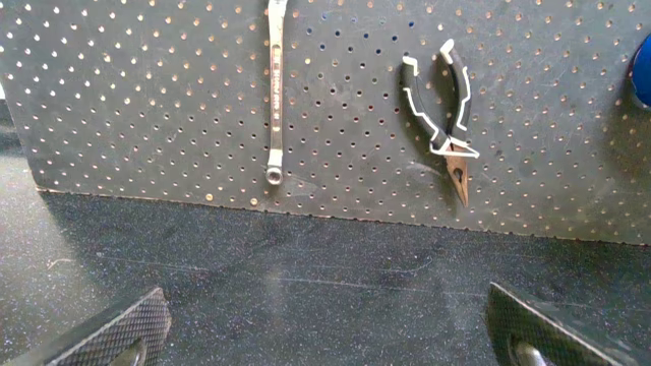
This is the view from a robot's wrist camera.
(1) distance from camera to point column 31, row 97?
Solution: 0.339 meters
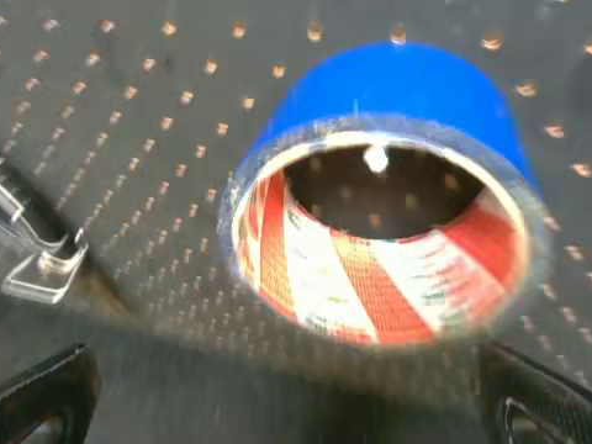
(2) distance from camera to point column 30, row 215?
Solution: 0.232 meters
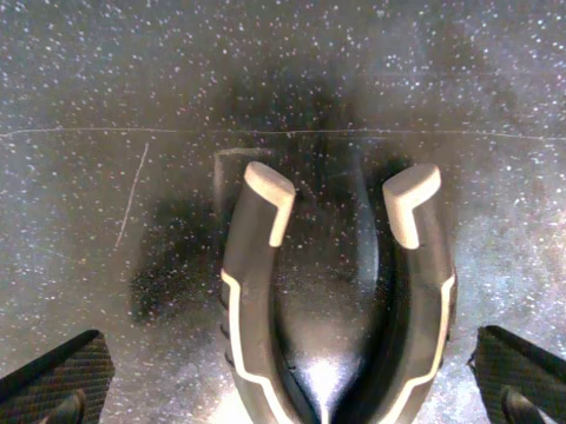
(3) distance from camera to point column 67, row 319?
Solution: 0.107 meters
